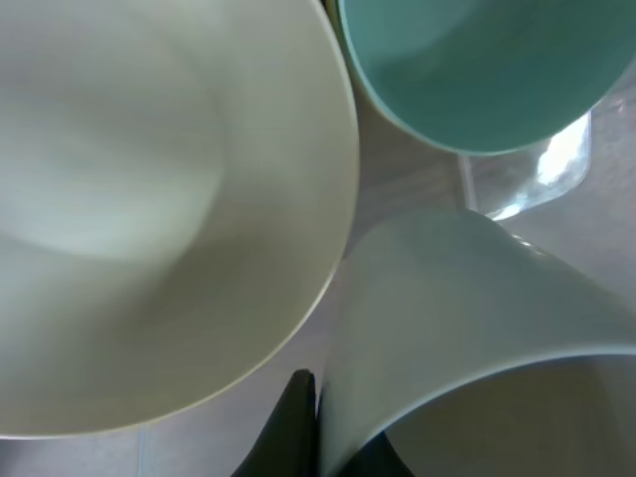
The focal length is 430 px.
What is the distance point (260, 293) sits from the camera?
0.18 meters

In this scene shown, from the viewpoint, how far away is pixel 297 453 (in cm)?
6.1

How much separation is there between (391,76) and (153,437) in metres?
0.27

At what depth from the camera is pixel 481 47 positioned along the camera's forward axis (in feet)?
0.62

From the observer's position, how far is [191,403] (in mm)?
175

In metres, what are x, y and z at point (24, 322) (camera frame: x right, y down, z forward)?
(-0.124, 0.036, 0.183)

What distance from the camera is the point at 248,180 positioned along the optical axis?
18.5 cm

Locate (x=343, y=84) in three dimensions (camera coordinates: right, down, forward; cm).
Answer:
(0.8, -4.9, 13.6)

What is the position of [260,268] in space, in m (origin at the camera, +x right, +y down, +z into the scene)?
(-0.025, 0.013, 0.186)

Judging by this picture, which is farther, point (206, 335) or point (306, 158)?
point (206, 335)

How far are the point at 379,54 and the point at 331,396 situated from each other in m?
0.15

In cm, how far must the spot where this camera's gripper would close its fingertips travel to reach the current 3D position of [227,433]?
23.2

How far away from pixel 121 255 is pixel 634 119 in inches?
11.28

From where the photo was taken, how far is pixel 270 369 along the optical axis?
275 millimetres

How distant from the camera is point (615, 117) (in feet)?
0.79

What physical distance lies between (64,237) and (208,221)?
6.2 cm

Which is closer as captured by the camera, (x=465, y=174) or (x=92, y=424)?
(x=92, y=424)

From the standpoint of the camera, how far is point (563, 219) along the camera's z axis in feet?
0.87

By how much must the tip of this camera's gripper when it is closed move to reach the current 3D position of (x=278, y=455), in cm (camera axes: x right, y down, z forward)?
(-0.7, -0.4, -3.5)

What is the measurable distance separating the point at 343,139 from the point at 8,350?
0.16 m

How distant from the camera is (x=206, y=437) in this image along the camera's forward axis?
0.959 feet

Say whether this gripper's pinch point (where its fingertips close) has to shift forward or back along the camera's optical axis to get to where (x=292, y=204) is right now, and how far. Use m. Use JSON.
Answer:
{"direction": "forward", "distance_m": 0.080}

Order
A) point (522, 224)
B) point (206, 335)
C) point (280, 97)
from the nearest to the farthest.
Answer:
point (280, 97) → point (206, 335) → point (522, 224)

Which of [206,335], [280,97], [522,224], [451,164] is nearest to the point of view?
[280,97]

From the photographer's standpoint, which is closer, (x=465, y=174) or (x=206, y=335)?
(x=206, y=335)

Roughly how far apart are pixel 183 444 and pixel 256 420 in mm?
51

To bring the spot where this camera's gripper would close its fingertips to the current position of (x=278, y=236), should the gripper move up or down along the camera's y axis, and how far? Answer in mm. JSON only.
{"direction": "up", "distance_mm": 35}
